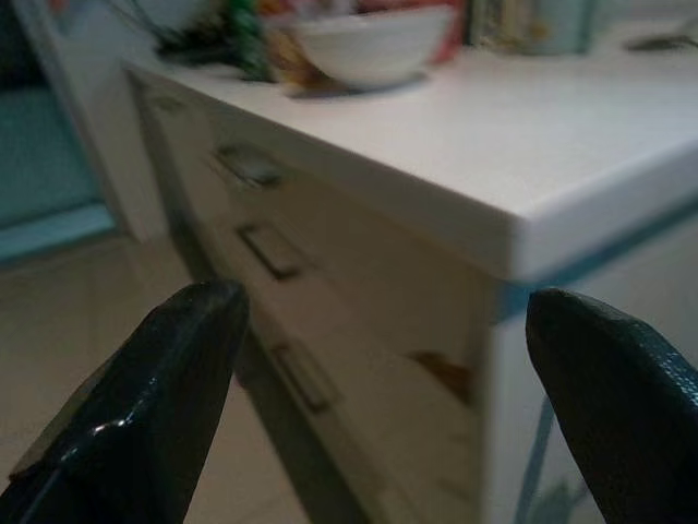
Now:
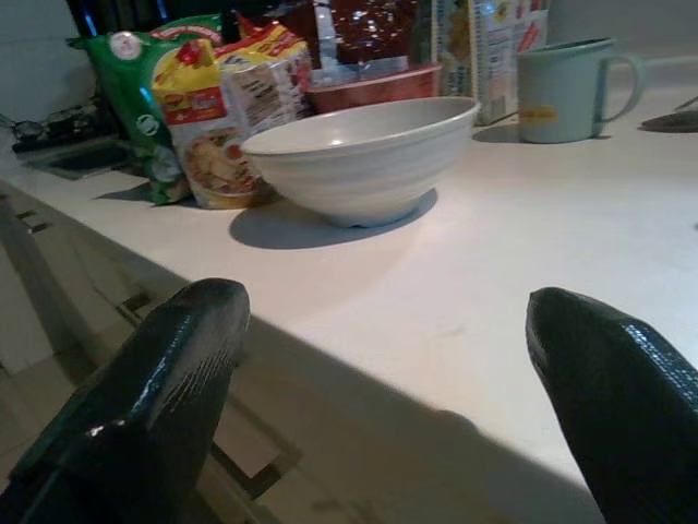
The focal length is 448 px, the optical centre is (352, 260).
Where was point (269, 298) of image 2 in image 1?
[287, 115]
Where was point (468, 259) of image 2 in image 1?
[408, 103]
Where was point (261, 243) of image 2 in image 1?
[299, 98]
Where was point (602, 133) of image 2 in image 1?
[588, 50]
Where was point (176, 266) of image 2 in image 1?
[244, 105]
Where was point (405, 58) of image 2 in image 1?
out of view
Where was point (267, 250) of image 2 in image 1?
[300, 100]
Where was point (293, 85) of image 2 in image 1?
out of view
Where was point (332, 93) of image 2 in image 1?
[373, 1]
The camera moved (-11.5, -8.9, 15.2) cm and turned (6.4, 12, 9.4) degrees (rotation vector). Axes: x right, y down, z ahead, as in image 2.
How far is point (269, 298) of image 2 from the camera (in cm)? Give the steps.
Match in image 1: (287, 115)
Lens distortion: small
Without the rotation = (287, 115) rotated by (-6.4, -12, -9.4) degrees = (170, 182)
Parallax in y = 182 - 298 = -116 px
Pixels from centre = 182 - 260 = -78 px
Depth = (focal length × move down - pixels from centre × move ahead) / parallax = (448 × (-8.9) - (-78) × 15.2) / (-116) = (-3987.2 - (-1185.6)) / (-116) = -2801.6 / (-116) = 24.2 cm
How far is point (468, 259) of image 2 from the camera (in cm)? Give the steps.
Match in image 1: (408, 103)
Lens distortion: small
Without the rotation = (408, 103) rotated by (-6.4, -12, -9.4) degrees = (292, 158)
Parallax in x = 292 - 468 = -176 px
Pixels from centre = 292 - 352 = -60 px
Depth = (focal length × move right - pixels from centre × move ahead) / parallax = (448 × (-11.5) - (-60) × 15.2) / (-176) = (-5152 - (-912)) / (-176) = -4240 / (-176) = 24.1 cm
